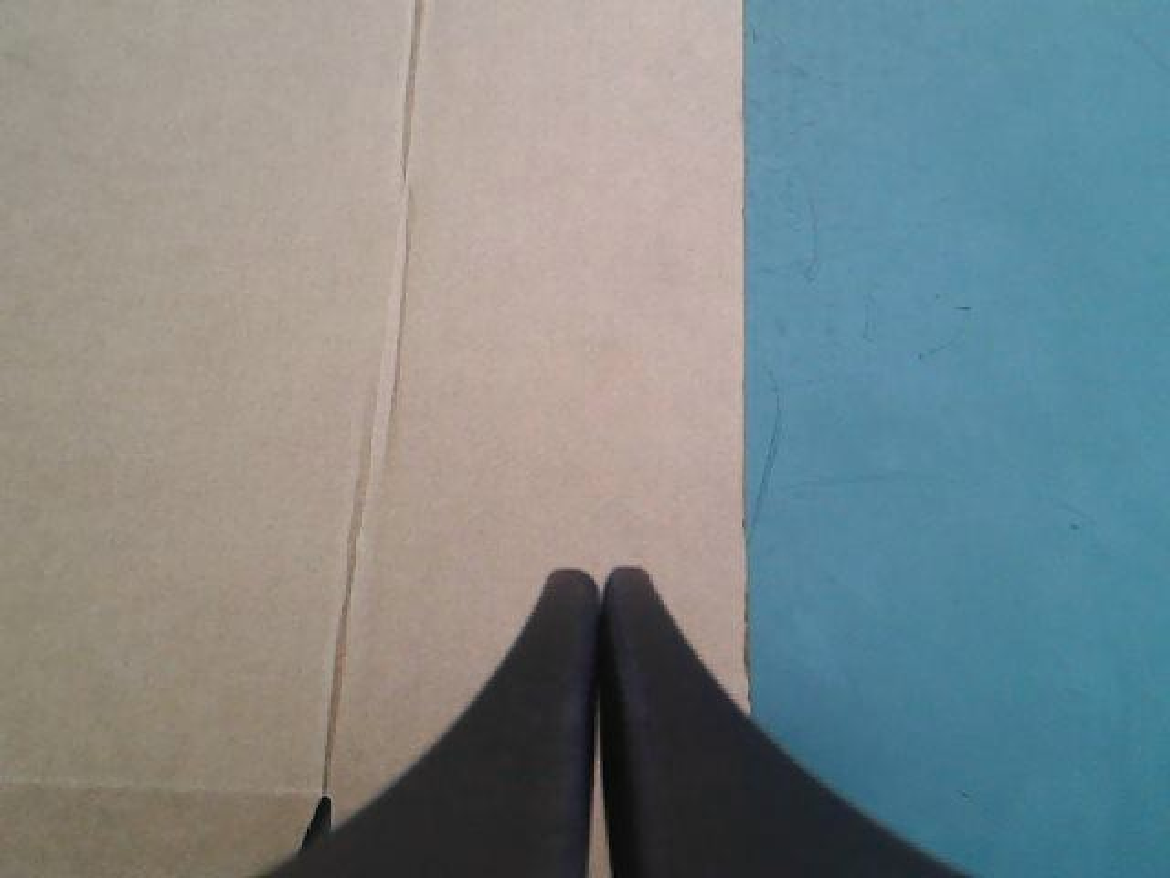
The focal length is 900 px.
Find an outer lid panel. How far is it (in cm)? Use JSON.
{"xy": [547, 330], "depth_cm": 25.7}
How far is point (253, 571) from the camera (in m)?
0.237
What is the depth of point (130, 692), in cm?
22.9
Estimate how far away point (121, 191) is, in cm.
27.2
